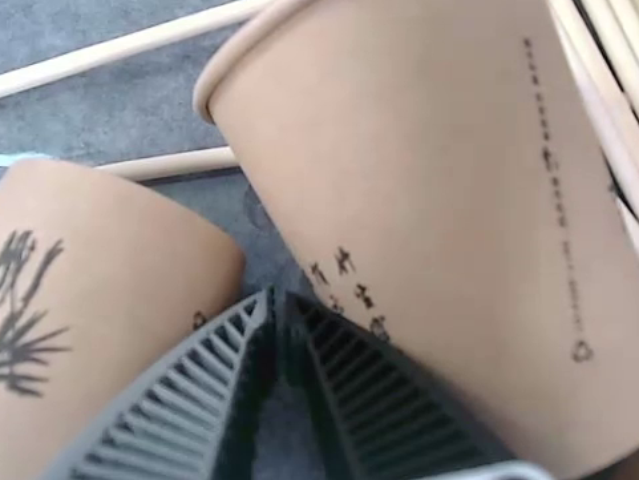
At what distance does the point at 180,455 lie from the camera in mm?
84

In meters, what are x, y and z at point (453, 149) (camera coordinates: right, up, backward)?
(0.021, 0.014, -0.093)

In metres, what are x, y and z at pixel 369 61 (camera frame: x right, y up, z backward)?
(0.008, 0.028, -0.092)

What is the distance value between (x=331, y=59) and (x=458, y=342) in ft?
0.162

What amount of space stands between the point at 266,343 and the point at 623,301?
0.211 ft

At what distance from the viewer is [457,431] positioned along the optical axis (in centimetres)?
8.6

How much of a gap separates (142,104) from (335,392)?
106 mm

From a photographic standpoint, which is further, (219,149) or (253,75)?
(219,149)

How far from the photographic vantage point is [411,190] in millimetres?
97

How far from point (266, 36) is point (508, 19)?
0.129 feet

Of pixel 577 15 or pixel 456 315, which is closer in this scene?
pixel 456 315

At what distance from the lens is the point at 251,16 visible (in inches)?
6.72

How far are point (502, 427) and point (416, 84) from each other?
55 mm

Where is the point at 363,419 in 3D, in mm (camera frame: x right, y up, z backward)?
(6, -26, -89)

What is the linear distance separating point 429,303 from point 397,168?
2.3 cm

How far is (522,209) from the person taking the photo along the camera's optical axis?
0.094 metres

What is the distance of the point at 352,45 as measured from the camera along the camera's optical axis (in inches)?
3.63

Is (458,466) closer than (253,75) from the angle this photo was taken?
Yes

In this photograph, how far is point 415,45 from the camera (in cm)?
9.1

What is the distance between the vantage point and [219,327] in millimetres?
112

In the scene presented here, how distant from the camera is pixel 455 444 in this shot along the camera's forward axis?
0.084 metres

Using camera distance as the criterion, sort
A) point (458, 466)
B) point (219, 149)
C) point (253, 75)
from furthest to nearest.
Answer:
point (219, 149) → point (253, 75) → point (458, 466)

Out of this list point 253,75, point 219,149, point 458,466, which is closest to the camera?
point 458,466
